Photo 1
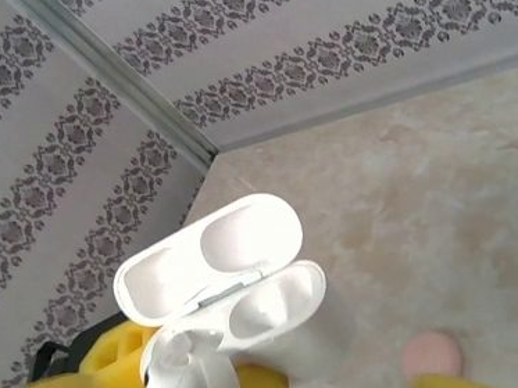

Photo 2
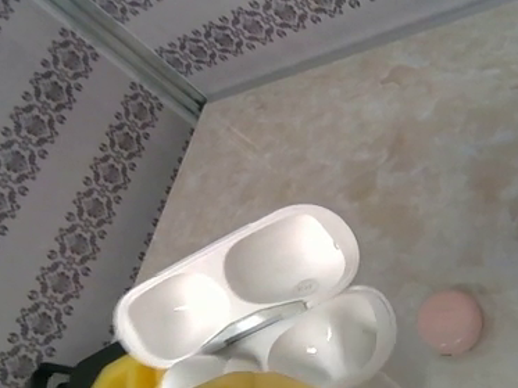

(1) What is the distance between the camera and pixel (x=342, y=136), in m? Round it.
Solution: about 0.62 metres
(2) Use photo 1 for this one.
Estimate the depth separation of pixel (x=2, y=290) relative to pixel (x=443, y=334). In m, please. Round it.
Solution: about 0.29 metres
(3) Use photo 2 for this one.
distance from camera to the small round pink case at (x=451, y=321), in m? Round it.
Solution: about 0.40 metres
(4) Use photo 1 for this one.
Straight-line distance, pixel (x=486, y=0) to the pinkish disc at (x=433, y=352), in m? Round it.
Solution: about 0.38 metres
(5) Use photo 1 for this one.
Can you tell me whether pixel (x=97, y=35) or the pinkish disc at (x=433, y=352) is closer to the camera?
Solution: the pinkish disc at (x=433, y=352)
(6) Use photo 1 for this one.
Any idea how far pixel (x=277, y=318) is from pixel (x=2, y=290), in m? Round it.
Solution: about 0.69 metres
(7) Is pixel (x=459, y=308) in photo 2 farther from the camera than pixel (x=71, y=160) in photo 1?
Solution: no
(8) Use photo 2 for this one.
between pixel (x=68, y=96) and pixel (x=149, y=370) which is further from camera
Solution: pixel (x=68, y=96)
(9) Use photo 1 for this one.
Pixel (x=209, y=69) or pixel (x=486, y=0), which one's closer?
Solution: pixel (x=486, y=0)
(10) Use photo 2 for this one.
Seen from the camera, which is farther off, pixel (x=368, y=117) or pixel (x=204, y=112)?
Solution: pixel (x=204, y=112)
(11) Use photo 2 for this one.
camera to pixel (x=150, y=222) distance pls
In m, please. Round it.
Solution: about 0.88 metres
